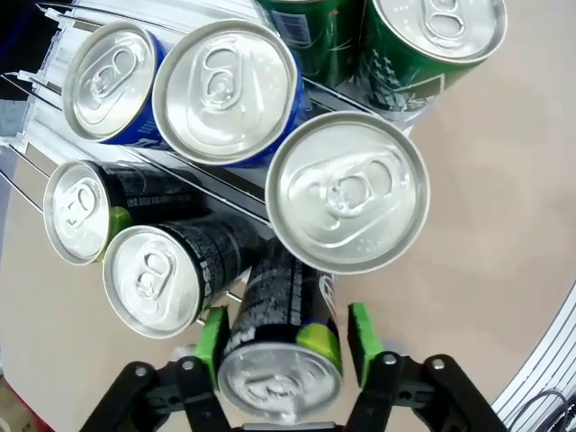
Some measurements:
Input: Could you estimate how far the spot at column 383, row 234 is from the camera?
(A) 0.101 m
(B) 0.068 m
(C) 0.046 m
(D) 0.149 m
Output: A
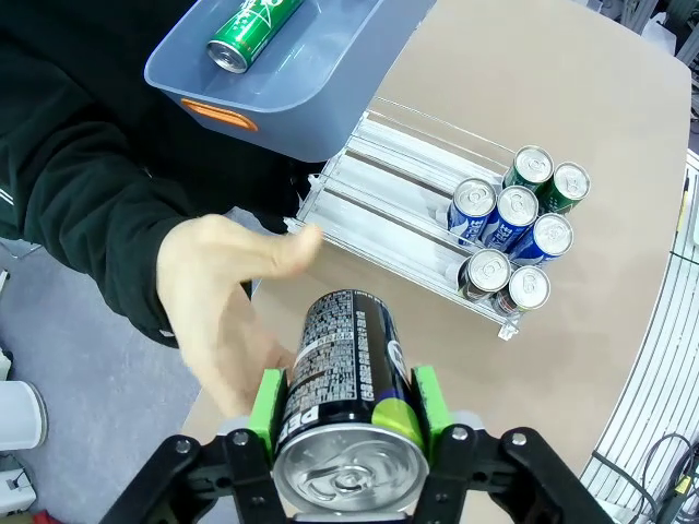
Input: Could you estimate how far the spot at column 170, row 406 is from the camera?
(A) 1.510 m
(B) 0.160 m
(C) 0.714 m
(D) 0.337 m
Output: A
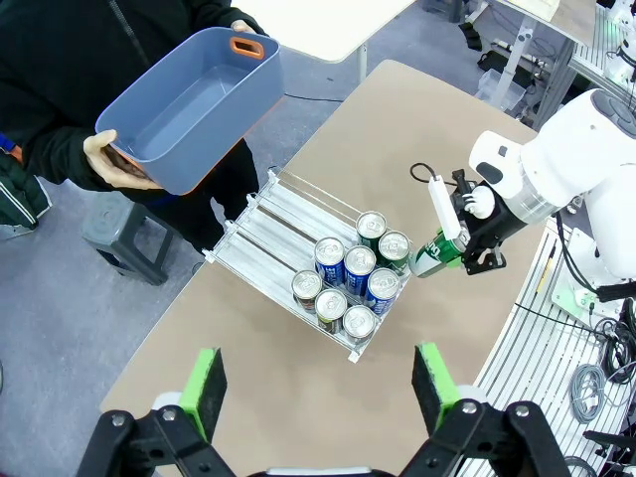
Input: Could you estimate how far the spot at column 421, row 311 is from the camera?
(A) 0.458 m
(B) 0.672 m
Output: B
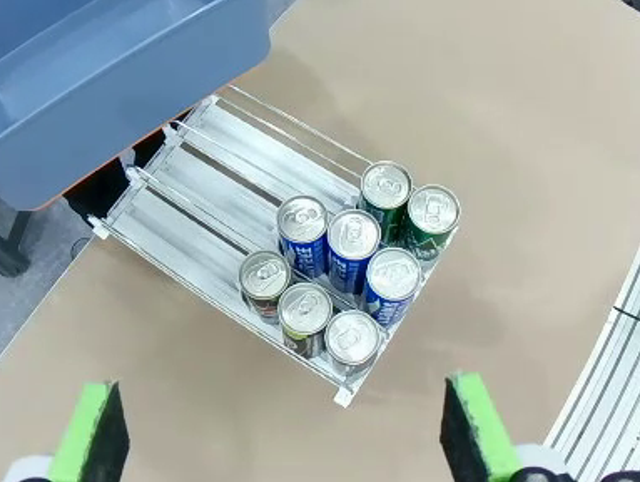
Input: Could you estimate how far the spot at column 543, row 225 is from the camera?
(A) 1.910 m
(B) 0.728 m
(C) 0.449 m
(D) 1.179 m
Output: B
